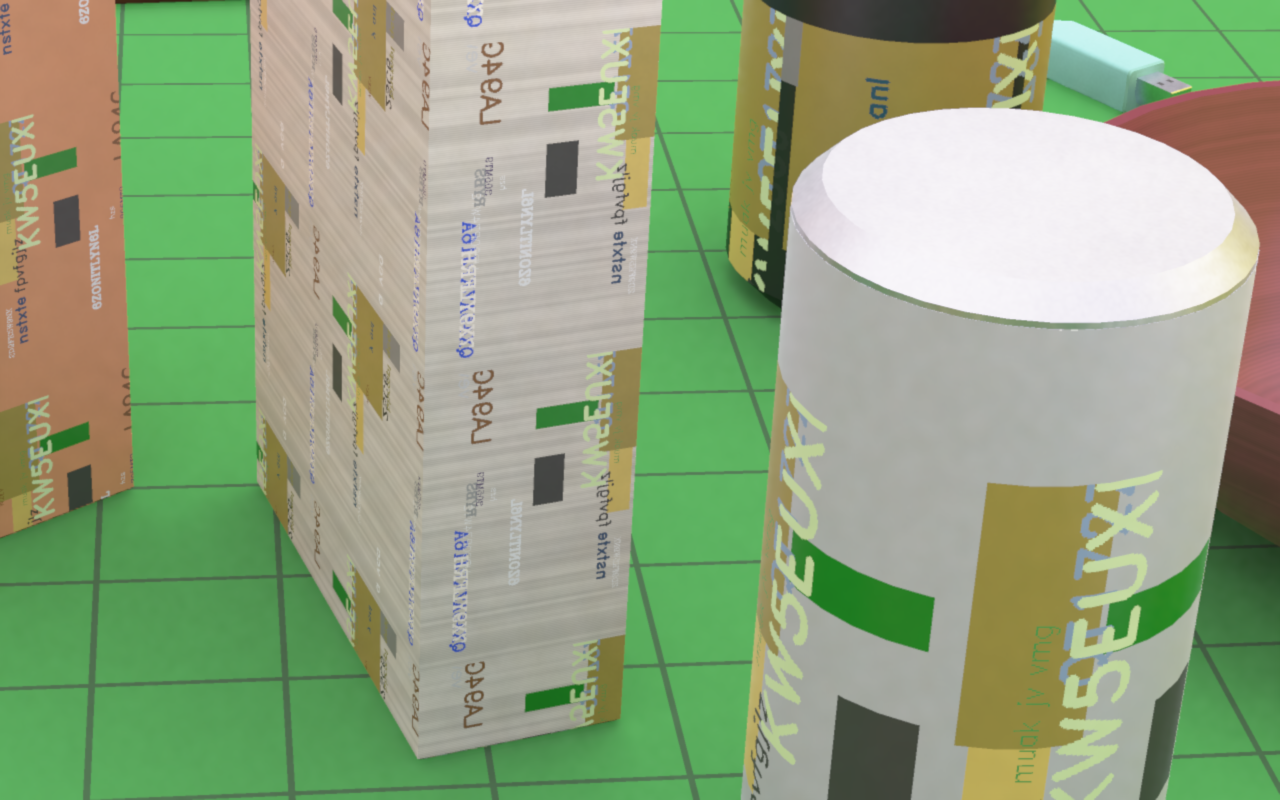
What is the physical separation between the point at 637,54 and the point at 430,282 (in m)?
0.047

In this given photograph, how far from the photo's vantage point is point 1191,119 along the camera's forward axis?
0.618 metres

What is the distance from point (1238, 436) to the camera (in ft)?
1.664

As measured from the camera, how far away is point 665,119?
2.399 feet

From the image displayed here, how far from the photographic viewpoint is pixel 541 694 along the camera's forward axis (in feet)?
1.611

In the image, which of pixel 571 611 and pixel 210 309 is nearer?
pixel 571 611

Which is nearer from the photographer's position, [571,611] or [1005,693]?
[1005,693]

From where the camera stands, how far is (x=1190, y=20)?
31.93 inches

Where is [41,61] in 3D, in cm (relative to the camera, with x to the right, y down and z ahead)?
(-10.4, -5.9, 50.6)

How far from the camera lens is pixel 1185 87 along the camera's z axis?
0.742 metres

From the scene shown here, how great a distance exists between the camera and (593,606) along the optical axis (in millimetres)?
487

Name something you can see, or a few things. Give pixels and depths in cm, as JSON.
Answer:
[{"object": "plug", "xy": [1108, 69], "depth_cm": 74.9}]

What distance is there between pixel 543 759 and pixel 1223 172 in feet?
0.732

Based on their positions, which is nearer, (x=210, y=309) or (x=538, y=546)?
(x=538, y=546)

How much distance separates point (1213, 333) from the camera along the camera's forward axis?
39.4cm

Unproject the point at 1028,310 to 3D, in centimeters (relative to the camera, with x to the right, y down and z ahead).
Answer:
(5.1, -1.2, 38.2)

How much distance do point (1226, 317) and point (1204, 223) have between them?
0.015 metres

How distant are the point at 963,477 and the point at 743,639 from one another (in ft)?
0.450
